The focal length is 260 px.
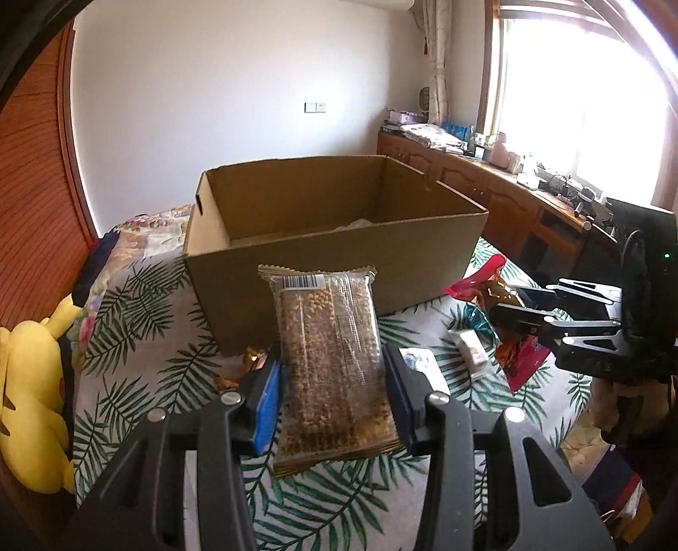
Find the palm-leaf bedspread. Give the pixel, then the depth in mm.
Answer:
(140, 373), 201 mm

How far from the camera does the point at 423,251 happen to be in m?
0.24

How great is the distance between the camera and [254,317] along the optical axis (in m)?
0.21

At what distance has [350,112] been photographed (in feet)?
5.95

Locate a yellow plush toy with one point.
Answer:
(32, 403)

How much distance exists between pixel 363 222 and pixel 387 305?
0.19 meters

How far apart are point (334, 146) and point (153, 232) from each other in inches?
63.69

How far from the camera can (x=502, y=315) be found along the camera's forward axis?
161mm

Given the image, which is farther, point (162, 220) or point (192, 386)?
point (162, 220)

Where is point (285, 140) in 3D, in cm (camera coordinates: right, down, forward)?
(-39.8, -109.6, 179.4)

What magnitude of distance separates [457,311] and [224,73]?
200.7 centimetres

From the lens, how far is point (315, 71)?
1.49 meters

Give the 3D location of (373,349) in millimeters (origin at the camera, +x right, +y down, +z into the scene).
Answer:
(16, 30, 111)

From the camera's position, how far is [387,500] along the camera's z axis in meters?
0.14

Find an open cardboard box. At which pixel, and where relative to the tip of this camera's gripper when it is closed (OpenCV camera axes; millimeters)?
(322,250), offset (-10, -58, 63)

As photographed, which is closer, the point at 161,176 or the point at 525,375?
the point at 525,375

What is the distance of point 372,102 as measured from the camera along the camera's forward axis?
1816 mm

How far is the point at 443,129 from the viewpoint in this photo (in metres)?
1.64

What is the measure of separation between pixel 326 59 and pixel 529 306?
2145 mm

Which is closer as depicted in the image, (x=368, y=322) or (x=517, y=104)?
(x=368, y=322)
